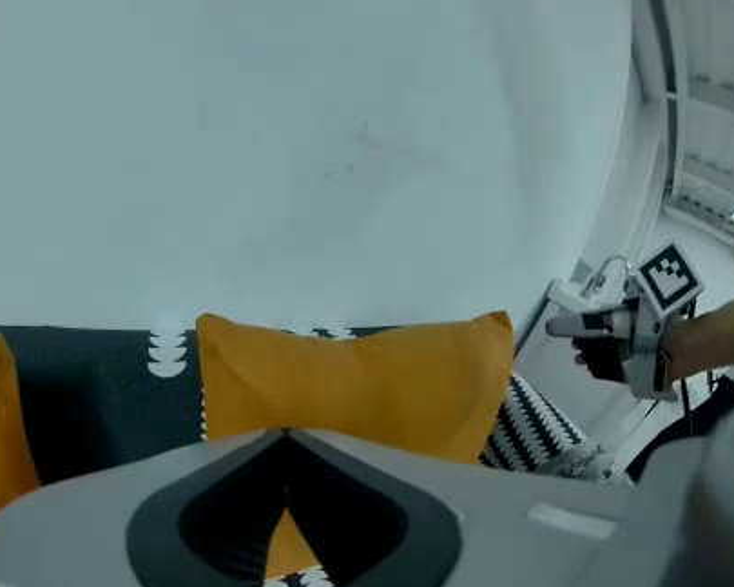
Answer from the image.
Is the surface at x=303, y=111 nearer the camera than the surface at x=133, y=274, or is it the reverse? the surface at x=133, y=274
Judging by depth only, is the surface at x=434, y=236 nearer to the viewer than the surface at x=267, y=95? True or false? false
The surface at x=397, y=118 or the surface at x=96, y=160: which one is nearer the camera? the surface at x=96, y=160
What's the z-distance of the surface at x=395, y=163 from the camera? ~40.9 centimetres
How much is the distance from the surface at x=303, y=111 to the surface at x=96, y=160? ~24.9 centimetres
